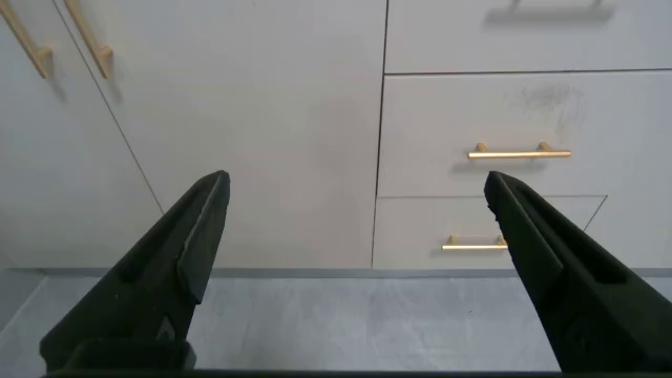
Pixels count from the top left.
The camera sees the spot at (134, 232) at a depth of 29.5 inches.
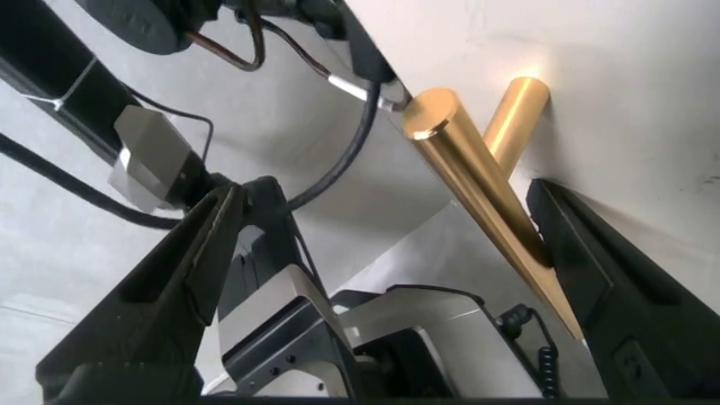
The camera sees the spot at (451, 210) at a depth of 35.8 inches.
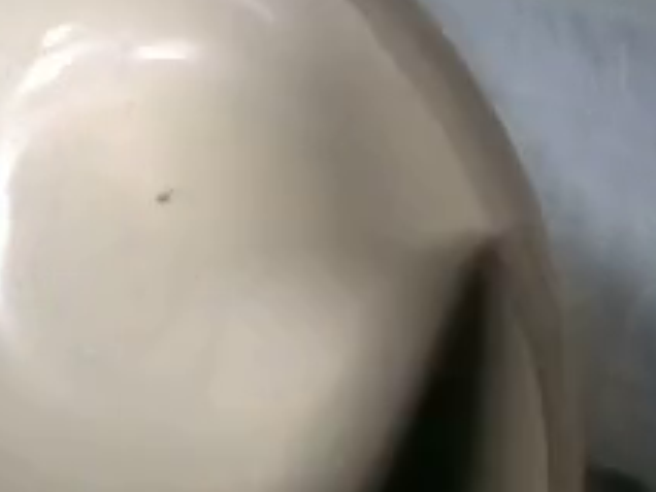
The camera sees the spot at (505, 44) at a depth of 27.1 inches.
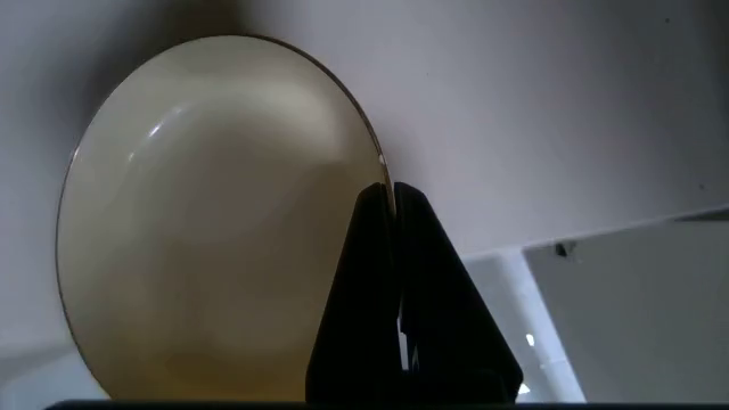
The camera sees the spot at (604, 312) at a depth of 14.7 inches.
